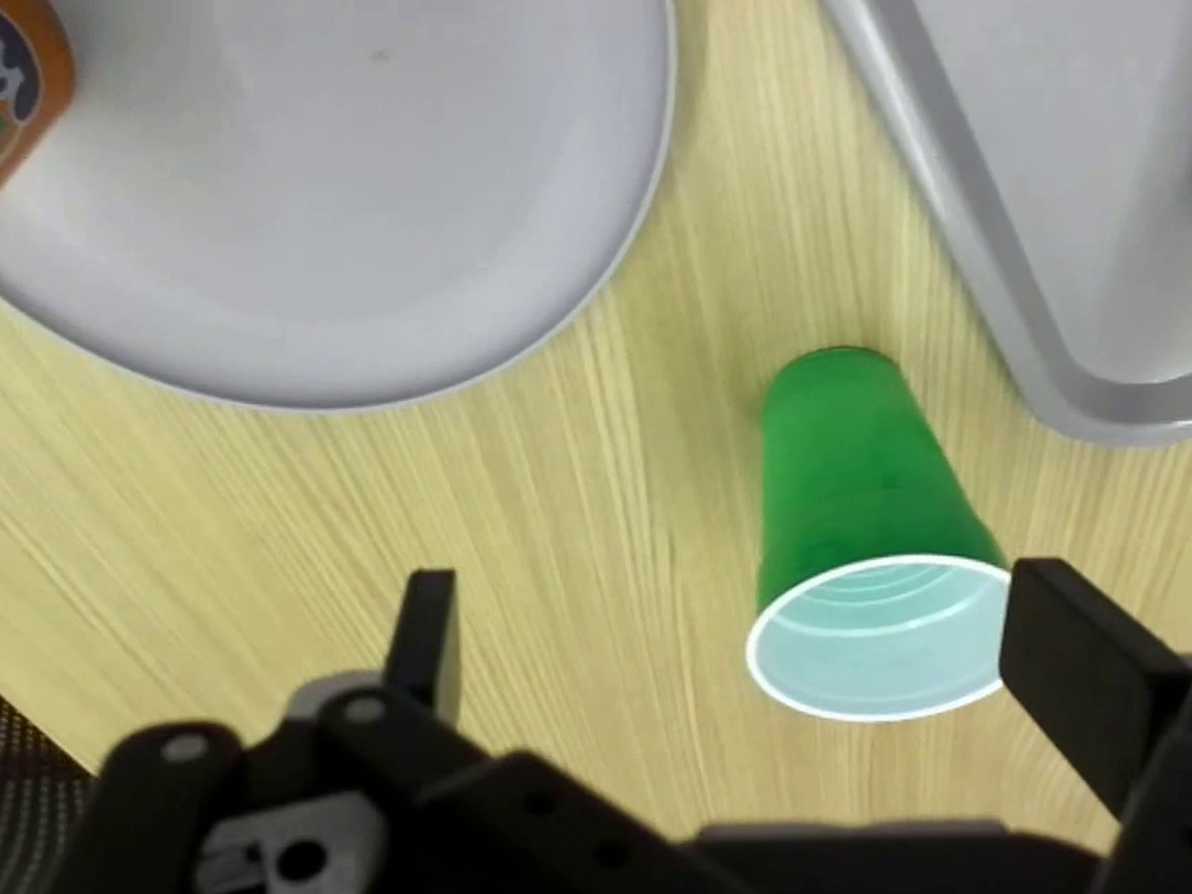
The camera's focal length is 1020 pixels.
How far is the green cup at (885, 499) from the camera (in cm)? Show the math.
Actual span ≈ 13.0 cm
Edge pixels: (869, 720), (895, 366)
Span in the image = √((895 − 869)² + (720 − 366)²) = 355 px
Depth = focal length × actual span / span in the image = 1020 × 13.0 / 355 = 37.4 cm
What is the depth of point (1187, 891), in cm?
7.7
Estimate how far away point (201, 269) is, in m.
0.369
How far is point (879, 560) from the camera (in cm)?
29.8
